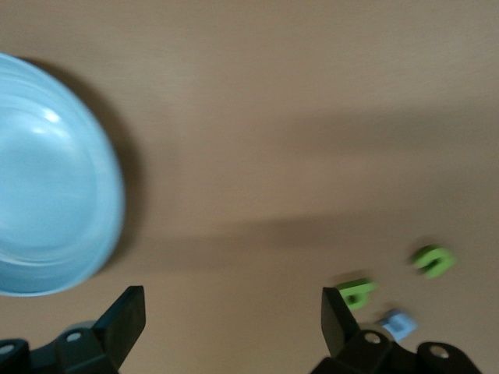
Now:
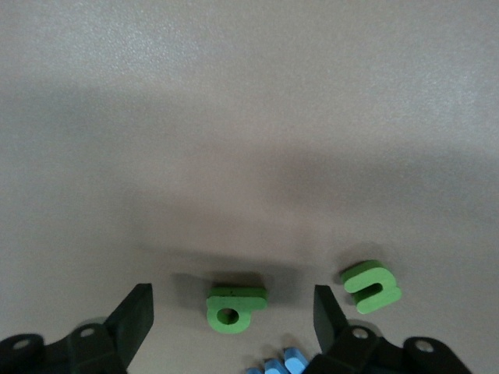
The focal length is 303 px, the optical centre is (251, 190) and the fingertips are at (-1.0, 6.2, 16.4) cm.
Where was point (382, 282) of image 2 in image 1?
[439, 257]
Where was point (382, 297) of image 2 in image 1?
[441, 265]
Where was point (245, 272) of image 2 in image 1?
[352, 271]
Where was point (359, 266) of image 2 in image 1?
[422, 251]
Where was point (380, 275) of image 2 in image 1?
[437, 253]
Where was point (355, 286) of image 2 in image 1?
[422, 263]
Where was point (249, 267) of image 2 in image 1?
[352, 267]
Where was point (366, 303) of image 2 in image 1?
[431, 271]
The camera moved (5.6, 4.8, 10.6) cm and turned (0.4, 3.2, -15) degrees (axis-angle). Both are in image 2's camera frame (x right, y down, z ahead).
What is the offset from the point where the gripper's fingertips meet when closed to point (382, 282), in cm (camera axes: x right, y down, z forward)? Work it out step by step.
Same point in image 1: (439, 257)
Lens distortion: small
Without the rotation = (439, 257) rotated by (-0.4, -3.2, 15) degrees = (394, 300)
Shift in y = 300 − 282 = 18 px
Pixels from centre = 300 − 190 = 110 px
Depth = (focal length × move down − pixels from centre × move ahead) ÷ shift = (303 × 4.8 − 110 × 10.6) ÷ 18 = (1454.4 − 1166) ÷ 18 = 288.4 ÷ 18 = 16.0 cm
Right of the camera = (x − centre x) × depth ÷ focal length = (382 − 251) × 16.0 ÷ 303 = 6.9 cm
Down from the camera = (y − centre y) × depth ÷ focal length = (282 − 190) × 16.0 ÷ 303 = 4.9 cm
From the fingertips = (right, down, depth) − fingertips = (6.9, 4.9, 16.0) − (-1.0, 6.2, 16.4) = (7.9, -1.3, -0.4) cm
If I closed now, would that point be between the fingertips? no
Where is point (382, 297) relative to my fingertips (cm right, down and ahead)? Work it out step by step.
Same point in image 1: (441, 265)
Lens distortion: small
Without the rotation = (441, 265) rotated by (-0.4, -3.2, 15) degrees = (394, 308)
Shift in x = 394 − 382 = 12 px
Pixels from centre = 394 − 251 = 143 px
Depth = (focal length × move right − pixels from centre × move ahead) ÷ shift = (303 × 5.6 − 143 × 10.6) ÷ 12 = (1696.8 − 1515.8) ÷ 12 = 181 ÷ 12 = 15.1 cm
Right of the camera = (x − centre x) × depth ÷ focal length = (382 − 251) × 15.1 ÷ 303 = 6.5 cm
Down from the camera = (y − centre y) × depth ÷ focal length = (297 − 190) × 15.1 ÷ 303 = 5.3 cm
From the fingertips = (right, down, depth) − fingertips = (6.5, 5.3, 15.1) − (-1.0, 6.2, 16.4) = (7.5, -0.9, -1.3) cm
If I closed now, would that point be between the fingertips? no
